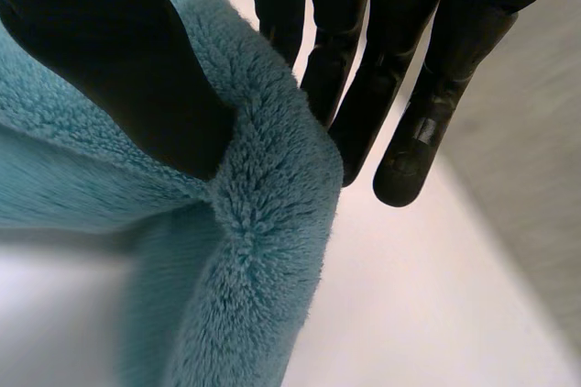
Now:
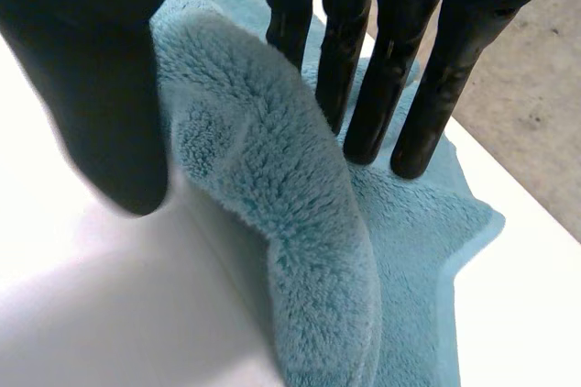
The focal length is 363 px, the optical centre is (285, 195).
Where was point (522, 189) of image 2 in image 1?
[447, 187]
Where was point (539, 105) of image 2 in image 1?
[471, 115]
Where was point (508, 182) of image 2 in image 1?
[434, 181]
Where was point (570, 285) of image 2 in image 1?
[456, 275]
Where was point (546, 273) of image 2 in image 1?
[437, 263]
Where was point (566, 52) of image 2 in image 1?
[499, 71]
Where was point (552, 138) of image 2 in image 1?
[477, 147]
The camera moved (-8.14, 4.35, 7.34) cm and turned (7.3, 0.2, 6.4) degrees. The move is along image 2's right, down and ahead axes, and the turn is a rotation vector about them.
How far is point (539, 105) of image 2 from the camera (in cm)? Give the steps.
In image 1: (471, 115)
Lens distortion: small
Without the rotation = (471, 115) rotated by (-7.3, -0.2, -6.4) degrees = (458, 143)
Parallax in x = 458 − 539 = -81 px
Pixels from centre = 458 − 285 = 173 px
Depth = (focal length × move right − pixels from centre × move ahead) ÷ parallax = (363 × (-8.14) − 173 × 7.34) ÷ (-81) = (-2954.82 − 1269.82) ÷ (-81) = -4224.64 ÷ (-81) = 52.2 cm
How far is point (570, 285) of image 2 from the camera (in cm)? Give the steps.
In image 1: (456, 275)
Lens distortion: small
Without the rotation = (456, 275) rotated by (-7.3, -0.2, -6.4) degrees = (471, 304)
Parallax in x = 471 − 570 = -99 px
Pixels from centre = 471 − 285 = 186 px
Depth = (focal length × move right − pixels from centre × move ahead) ÷ parallax = (363 × (-8.14) − 186 × 7.34) ÷ (-99) = (-2954.82 − 1365.24) ÷ (-99) = -4320.06 ÷ (-99) = 43.6 cm
